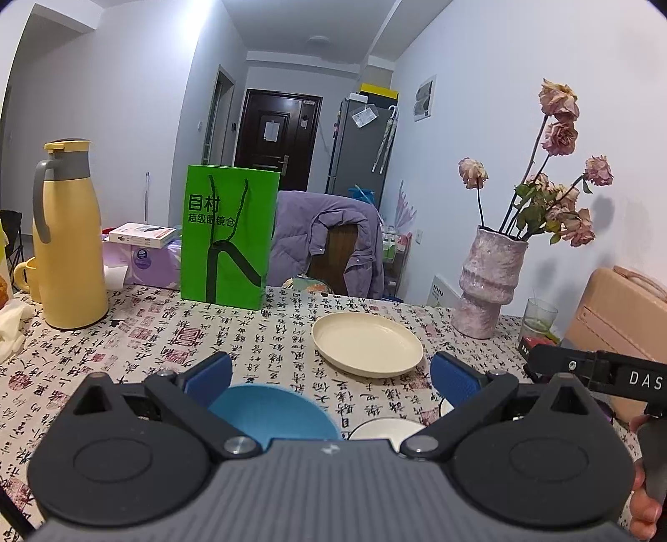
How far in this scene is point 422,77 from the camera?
7.197 ft

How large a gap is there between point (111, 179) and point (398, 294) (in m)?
2.876

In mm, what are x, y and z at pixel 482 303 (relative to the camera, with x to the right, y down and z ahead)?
(340, 58, 647)

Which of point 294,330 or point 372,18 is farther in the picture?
point 372,18

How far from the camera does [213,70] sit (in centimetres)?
273.2

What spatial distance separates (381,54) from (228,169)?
365.2cm

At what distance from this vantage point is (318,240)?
50.86 inches

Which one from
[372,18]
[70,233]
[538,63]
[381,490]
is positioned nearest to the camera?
[381,490]

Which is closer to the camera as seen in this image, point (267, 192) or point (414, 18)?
point (267, 192)

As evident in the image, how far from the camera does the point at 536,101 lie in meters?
0.897

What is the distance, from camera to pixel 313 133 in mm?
4583

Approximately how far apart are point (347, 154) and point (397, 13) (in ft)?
5.180

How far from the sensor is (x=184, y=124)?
8.087 feet

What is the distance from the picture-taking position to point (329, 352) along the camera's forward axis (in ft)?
1.740

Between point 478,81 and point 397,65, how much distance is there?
7.376ft

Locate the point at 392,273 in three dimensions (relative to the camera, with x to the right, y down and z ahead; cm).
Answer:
(45.6, -3.2, 232.4)

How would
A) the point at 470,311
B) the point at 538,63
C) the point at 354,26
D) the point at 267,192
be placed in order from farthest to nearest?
the point at 354,26 > the point at 538,63 > the point at 470,311 > the point at 267,192

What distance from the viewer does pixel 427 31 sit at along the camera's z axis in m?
2.082

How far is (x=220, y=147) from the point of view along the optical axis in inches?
155.78

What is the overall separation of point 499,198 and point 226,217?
1.149 m

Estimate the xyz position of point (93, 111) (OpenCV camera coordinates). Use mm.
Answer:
(-2401, -1665, 2099)

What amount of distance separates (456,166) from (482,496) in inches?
72.85

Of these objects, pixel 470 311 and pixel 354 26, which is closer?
pixel 470 311
